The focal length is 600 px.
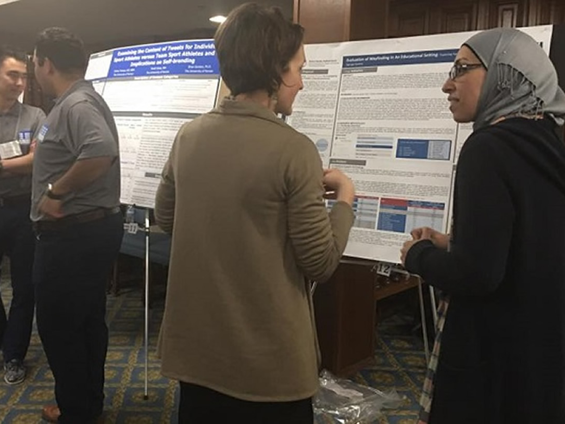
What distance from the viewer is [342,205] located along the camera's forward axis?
4.14ft

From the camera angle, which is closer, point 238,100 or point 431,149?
point 238,100

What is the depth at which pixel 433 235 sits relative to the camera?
146 cm

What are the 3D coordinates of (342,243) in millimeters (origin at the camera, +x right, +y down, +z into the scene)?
(122, 64, 1211)

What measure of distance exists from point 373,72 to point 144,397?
1.72 m

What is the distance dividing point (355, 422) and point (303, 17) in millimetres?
1810

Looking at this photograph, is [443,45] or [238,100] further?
[443,45]

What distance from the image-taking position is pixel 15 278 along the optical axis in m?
2.72

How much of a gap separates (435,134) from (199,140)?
0.96 m

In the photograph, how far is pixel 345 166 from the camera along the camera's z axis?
2.04 meters

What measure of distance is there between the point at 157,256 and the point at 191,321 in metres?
2.47

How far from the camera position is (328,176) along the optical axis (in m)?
1.34

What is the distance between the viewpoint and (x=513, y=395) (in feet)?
3.99

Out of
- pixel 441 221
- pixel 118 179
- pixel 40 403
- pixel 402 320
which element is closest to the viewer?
pixel 441 221

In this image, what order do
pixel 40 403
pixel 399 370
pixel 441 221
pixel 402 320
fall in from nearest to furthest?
pixel 441 221 → pixel 40 403 → pixel 399 370 → pixel 402 320

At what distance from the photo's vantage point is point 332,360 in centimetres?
288

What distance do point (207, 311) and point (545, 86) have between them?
0.81m

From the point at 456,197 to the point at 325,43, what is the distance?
1.52 metres

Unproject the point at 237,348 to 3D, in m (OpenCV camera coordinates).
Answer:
(-0.09, 0.27, 1.17)

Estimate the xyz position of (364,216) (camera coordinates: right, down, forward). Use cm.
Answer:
(27, 1, 196)

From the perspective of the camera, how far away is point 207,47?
2541 mm

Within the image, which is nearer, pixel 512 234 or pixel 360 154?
pixel 512 234

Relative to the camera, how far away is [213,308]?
118cm
